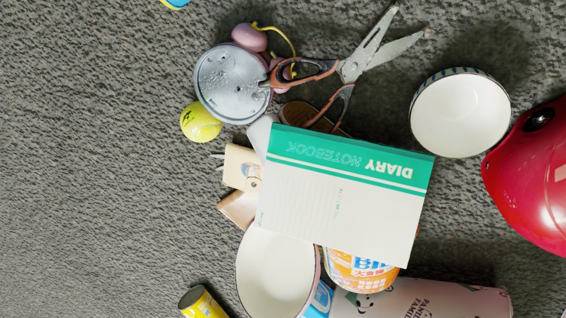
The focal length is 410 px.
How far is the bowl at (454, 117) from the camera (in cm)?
52.0
